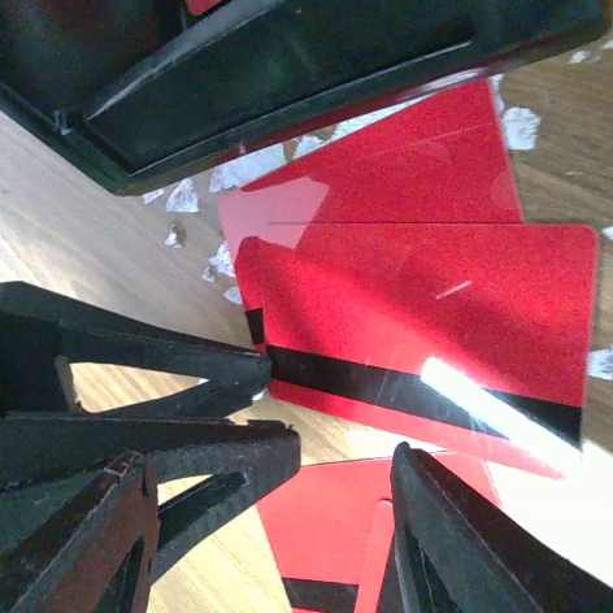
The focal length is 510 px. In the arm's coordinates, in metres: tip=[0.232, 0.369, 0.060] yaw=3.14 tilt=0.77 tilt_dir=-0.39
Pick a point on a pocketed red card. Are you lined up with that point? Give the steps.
Pocketed red card: at (482, 308)
Going straight down, the gripper lands at: (399, 403)
Offset right in the picture: about 0.019 m
Offset up in the picture: about 0.027 m
Picture right, in the arm's axes = (cos(yaw), sin(yaw)) = (cos(3.14), sin(3.14)) = (-1.000, 0.002)
Picture up, in the arm's axes = (-sin(yaw), cos(yaw)) = (-0.002, -1.000)
Move = offset right * picture right + offset up * picture up = 0.019 * (-1.000, 0.002) + 0.027 * (-0.002, -1.000) = (-0.019, -0.027) m
New position = tip + move = (0.232, 0.369) + (-0.019, -0.027) = (0.213, 0.342) m
Length of the move = sqrt((-0.019)^2 + (-0.027)^2) = 0.033 m
Lined up (within 0.02 m)? 0.033 >= 0.02, so no
